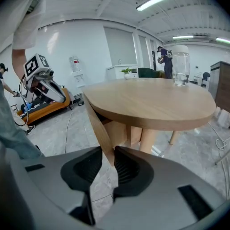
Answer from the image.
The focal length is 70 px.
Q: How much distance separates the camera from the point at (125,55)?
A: 222.9 centimeters
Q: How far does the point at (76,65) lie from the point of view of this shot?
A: 134.9 centimeters
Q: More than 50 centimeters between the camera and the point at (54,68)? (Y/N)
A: Y
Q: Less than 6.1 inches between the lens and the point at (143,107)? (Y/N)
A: Y
